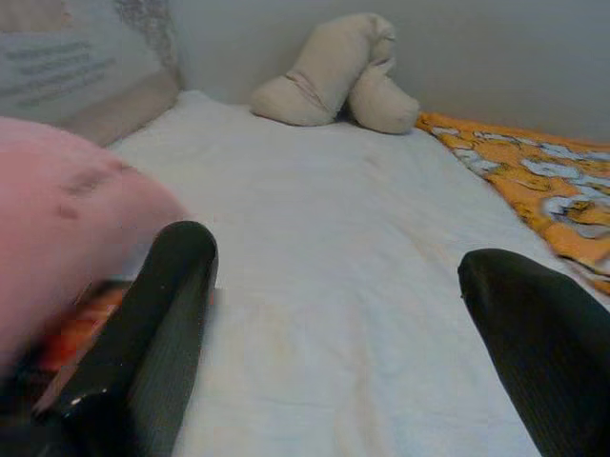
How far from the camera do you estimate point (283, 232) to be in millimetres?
549

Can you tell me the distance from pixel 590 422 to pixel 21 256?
304 millimetres

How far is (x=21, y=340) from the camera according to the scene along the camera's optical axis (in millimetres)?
253

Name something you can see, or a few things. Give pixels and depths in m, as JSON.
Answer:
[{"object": "dark packet", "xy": [81, 319], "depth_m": 0.320}]

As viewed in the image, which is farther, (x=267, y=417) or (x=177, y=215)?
(x=177, y=215)

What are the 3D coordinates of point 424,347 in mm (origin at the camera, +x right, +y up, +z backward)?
(115, -118, -383)

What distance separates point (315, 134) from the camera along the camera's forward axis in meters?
1.000

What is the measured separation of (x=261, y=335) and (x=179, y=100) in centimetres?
97.4

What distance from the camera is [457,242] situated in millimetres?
591

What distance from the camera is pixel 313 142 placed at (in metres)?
0.946

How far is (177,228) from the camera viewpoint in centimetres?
9.8

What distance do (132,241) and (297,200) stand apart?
12.48 inches

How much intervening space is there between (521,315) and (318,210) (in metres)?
0.552

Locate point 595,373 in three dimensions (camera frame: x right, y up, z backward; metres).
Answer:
(0.045, -0.023, -0.061)

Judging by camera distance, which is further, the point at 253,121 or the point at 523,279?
the point at 253,121

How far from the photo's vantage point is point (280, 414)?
295mm

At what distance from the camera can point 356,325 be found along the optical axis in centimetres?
39.8

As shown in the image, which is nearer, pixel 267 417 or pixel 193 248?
pixel 193 248
